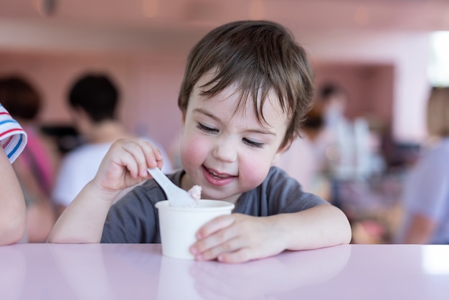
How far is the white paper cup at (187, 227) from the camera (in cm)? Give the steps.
Endpoints: (155, 206), (234, 206)
Real size ≈ 10.0 cm
Size in the image = 234 − 155 = 79 px
Focal length ≈ 550 px
Distance from the camera = focal length × real size ÷ size in the image = 550 × 10.0 ÷ 79 = 69.6 cm
